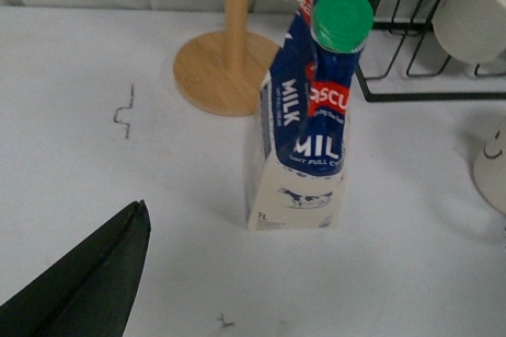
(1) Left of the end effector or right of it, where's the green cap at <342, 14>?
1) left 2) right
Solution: 2
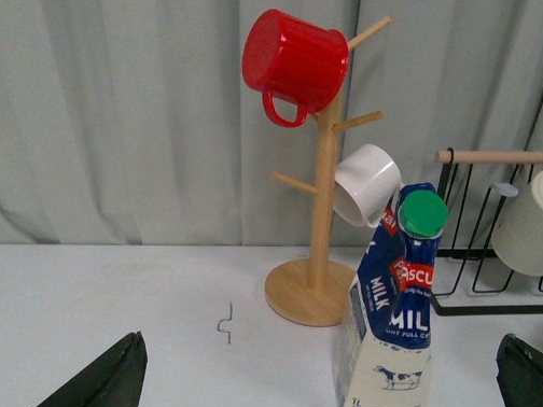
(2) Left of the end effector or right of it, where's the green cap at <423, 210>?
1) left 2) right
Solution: 2
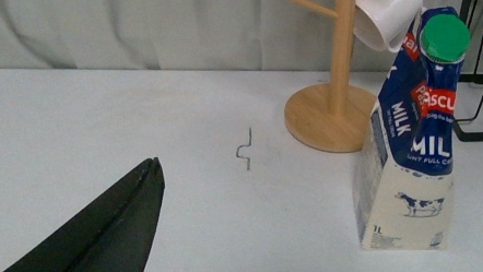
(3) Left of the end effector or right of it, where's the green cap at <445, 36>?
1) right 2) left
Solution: 1
